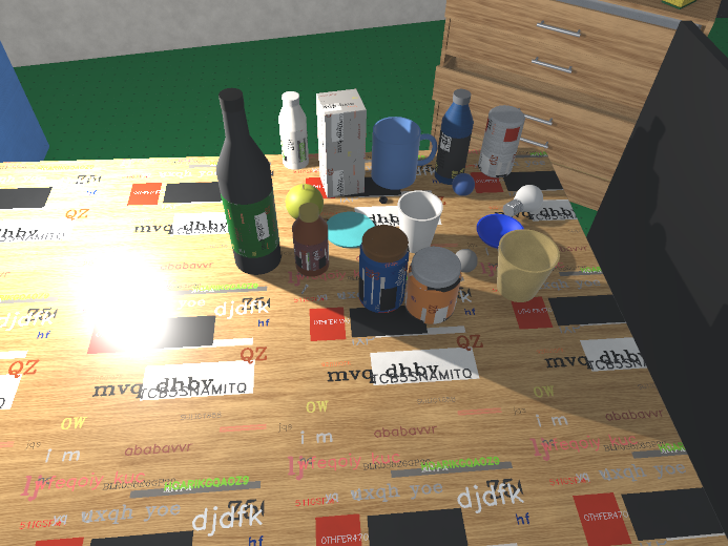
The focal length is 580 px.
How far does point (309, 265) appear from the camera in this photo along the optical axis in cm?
92.3

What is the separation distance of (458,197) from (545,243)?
0.231 meters

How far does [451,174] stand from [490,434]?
51.3 cm

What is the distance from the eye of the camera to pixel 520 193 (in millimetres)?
1032

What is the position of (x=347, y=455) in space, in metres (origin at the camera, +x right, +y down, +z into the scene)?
(-0.021, 0.233, 0.741)

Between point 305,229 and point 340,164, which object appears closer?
point 305,229

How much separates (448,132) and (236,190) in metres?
0.411

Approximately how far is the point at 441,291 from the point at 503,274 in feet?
0.403

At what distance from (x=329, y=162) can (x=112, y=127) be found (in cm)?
192.9

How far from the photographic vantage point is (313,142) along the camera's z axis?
254.2 cm

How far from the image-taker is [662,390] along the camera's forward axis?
1.123 metres

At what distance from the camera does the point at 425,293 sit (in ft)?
2.717

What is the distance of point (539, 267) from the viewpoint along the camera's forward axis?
92.2 centimetres

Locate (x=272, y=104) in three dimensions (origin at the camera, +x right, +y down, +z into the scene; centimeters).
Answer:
(-42.4, -78.3, 273.0)

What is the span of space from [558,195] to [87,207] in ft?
2.809

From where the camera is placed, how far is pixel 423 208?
0.978 metres

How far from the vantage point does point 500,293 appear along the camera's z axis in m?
0.927

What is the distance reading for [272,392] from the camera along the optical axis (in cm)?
80.0

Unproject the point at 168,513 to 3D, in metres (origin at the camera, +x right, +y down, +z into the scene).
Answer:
(-0.231, 0.286, 0.688)
